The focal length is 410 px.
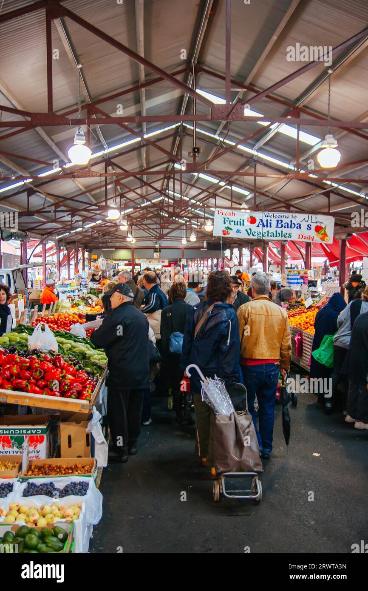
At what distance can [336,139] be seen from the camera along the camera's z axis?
29.8 feet

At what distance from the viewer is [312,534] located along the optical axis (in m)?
2.94

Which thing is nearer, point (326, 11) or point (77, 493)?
point (77, 493)

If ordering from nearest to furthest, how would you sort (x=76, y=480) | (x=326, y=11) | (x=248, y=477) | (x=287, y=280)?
(x=76, y=480)
(x=248, y=477)
(x=326, y=11)
(x=287, y=280)

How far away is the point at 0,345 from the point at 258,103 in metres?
7.39

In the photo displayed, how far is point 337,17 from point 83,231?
1965 centimetres

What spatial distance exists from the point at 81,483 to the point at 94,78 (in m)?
6.78

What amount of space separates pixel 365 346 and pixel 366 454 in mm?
1155

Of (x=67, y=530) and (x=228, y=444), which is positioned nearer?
(x=67, y=530)

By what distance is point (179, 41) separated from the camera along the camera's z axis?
7168 millimetres

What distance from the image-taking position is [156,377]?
19.7 ft

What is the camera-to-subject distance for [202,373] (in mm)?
3619

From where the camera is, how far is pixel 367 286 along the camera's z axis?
4770 millimetres

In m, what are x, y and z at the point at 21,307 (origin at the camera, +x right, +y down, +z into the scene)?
(-3.96, 0.28, 9.97)

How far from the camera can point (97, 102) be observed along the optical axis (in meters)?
7.48

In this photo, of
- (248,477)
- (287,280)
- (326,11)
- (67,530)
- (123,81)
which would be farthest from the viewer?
(287,280)

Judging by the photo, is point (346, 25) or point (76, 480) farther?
point (346, 25)

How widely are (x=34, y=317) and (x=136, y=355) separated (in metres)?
4.20

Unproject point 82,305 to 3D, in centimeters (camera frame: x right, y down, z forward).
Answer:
(-259, 24, 1042)

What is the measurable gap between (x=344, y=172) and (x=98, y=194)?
415 inches

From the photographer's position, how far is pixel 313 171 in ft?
29.3

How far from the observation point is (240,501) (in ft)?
11.2

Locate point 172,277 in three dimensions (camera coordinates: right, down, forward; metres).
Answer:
(-0.39, -0.59, 13.66)
